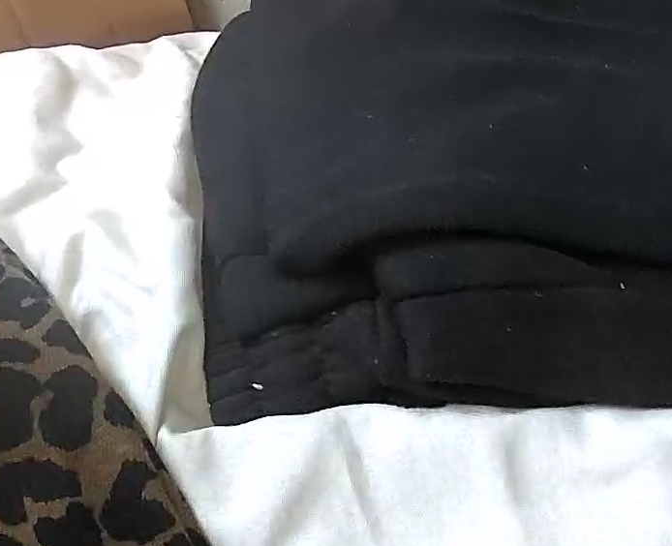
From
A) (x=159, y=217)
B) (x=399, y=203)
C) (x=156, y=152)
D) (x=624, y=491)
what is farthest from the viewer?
(x=156, y=152)

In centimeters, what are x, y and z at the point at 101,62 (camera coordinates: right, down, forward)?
(-11.9, -11.7, 36.2)

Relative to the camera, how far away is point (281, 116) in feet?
0.79

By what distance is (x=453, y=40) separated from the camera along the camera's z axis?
23.9 cm

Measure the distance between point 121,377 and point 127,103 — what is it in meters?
0.19

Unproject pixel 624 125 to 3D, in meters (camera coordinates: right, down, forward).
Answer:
(0.087, -0.047, 0.201)

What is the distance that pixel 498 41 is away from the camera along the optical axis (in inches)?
9.44

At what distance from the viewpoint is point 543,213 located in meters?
0.18

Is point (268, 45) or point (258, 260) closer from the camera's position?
point (258, 260)

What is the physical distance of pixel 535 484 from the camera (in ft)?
0.52

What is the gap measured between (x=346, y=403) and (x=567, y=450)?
0.187 feet

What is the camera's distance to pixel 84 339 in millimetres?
202

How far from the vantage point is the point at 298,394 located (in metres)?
0.18

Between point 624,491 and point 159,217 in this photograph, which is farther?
point 159,217

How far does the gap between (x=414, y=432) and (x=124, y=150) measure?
184mm

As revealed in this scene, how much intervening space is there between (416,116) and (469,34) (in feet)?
0.19

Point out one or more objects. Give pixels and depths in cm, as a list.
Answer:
- bedding (534, 512): 15.3 cm
- folded black garment (514, 164): 18.6 cm

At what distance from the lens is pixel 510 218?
17.6 cm
